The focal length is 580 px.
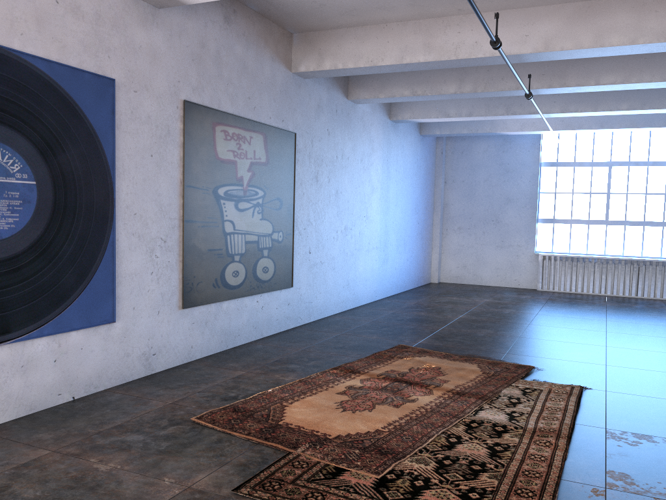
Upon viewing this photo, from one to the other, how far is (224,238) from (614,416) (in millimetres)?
4311

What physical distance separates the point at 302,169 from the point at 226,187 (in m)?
1.82

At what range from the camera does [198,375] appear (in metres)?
5.58

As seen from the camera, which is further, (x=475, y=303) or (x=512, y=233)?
(x=512, y=233)

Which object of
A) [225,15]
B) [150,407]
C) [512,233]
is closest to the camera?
[150,407]

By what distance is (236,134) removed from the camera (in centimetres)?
660

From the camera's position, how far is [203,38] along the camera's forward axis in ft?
19.7

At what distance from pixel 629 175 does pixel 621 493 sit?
36.2 ft

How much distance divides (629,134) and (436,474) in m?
11.6

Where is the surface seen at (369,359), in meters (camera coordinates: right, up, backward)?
(0.14, -1.06, -6.32)

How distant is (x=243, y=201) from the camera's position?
6807mm

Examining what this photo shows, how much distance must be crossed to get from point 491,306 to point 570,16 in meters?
5.66

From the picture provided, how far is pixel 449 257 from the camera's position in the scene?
14497 millimetres

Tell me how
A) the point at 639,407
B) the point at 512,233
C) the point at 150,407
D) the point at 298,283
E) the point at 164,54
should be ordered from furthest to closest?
1. the point at 512,233
2. the point at 298,283
3. the point at 164,54
4. the point at 639,407
5. the point at 150,407

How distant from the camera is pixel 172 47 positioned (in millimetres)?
5594

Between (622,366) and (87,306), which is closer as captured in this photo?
(87,306)

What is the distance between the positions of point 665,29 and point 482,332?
430 centimetres

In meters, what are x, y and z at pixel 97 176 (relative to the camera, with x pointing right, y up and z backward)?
(-2.19, 0.72, -4.85)

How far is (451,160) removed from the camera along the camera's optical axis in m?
14.3

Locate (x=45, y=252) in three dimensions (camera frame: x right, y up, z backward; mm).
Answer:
(-2406, 79, -4436)

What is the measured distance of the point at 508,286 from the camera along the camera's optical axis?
550 inches

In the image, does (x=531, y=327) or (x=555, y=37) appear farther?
(x=531, y=327)

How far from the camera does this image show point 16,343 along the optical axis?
14.0 ft
